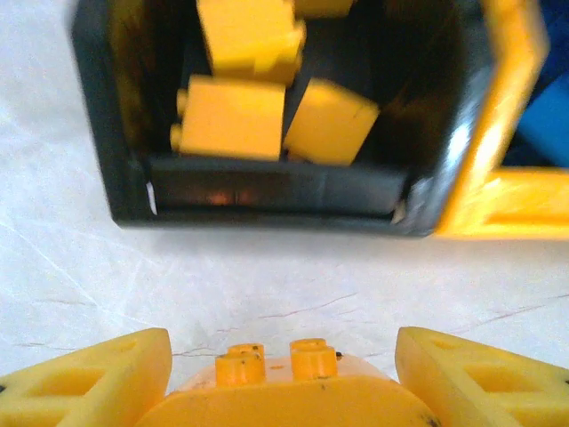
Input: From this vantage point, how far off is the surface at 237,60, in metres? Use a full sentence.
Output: The estimated depth of the surface at 237,60 from the camera is 0.149 m.
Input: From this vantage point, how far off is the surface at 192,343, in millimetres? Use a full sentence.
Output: The surface at 192,343 has a depth from the camera of 143 mm.
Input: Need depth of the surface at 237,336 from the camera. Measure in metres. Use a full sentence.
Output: From where the picture was taken, the surface at 237,336 is about 0.145 m away.
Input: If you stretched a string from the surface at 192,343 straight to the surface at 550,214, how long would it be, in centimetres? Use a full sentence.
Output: The distance from the surface at 192,343 to the surface at 550,214 is 14.7 cm.
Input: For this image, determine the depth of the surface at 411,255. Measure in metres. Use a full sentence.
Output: The surface at 411,255 sits 0.162 m from the camera.
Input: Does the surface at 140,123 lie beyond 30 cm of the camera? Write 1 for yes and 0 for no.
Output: 0
